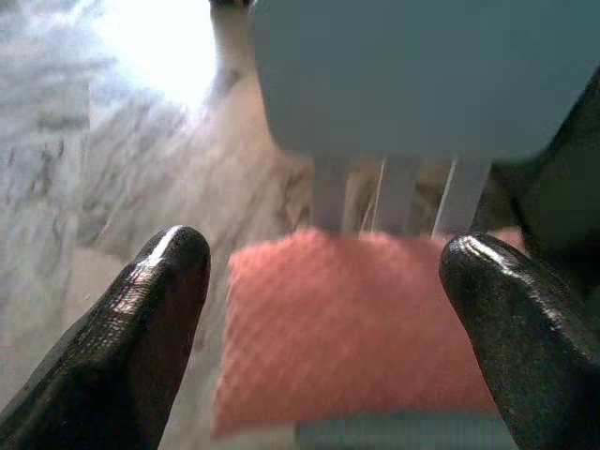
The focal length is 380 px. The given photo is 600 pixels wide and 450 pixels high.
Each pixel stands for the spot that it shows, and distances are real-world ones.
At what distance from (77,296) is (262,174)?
0.57 meters

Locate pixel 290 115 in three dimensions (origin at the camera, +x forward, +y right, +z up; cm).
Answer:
(44.5, -1.8, 12.6)

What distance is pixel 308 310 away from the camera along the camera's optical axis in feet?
1.47

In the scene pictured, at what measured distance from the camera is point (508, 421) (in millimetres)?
74

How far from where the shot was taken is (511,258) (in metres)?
0.08

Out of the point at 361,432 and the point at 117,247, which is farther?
the point at 117,247

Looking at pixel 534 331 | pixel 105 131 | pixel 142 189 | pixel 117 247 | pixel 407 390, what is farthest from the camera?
pixel 105 131

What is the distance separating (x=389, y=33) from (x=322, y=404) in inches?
15.55

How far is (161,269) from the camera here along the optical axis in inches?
3.07

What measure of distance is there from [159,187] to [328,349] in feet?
2.76

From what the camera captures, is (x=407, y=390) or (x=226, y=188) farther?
(x=226, y=188)

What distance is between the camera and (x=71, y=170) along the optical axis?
113.7 centimetres

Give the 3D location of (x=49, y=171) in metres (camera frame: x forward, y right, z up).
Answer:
(1.134, -0.773, 0.156)

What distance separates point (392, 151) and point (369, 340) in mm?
229

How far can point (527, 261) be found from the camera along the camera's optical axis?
79 millimetres

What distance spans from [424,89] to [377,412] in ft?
1.18

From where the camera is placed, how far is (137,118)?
1292 mm

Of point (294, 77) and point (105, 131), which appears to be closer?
point (294, 77)

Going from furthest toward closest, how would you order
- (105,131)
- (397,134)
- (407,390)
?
(105,131)
(397,134)
(407,390)

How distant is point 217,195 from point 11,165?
0.66 m

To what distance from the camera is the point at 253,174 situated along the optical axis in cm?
112.2

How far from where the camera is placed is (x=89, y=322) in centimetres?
6.3

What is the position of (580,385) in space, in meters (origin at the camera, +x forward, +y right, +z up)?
(0.058, 0.042, -0.025)
